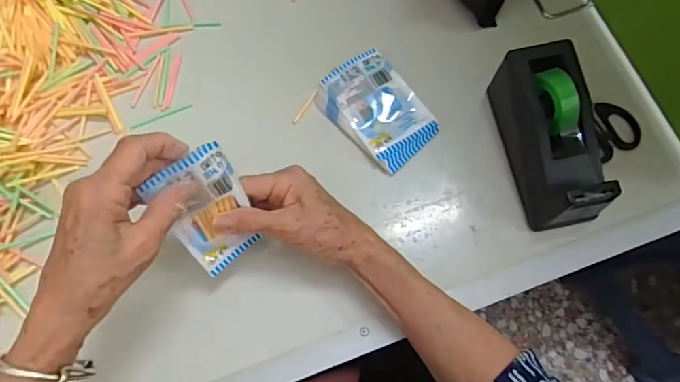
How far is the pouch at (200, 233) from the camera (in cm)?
36.7
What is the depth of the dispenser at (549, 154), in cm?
41.4
